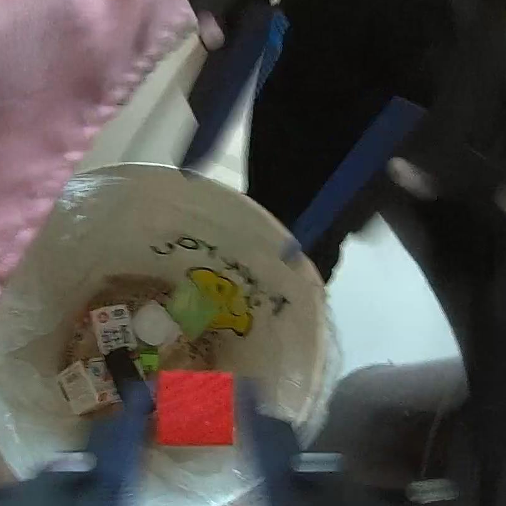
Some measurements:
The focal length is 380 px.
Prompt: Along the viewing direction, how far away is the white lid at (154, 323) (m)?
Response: About 0.460 meters.

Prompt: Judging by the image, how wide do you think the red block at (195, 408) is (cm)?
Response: Approximately 1.8 centimeters.

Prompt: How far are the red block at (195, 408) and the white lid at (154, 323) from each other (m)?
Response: approx 0.378 meters

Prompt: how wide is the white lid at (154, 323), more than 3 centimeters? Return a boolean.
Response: True

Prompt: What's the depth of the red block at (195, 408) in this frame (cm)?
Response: It's roughly 8.6 centimeters from the lens.

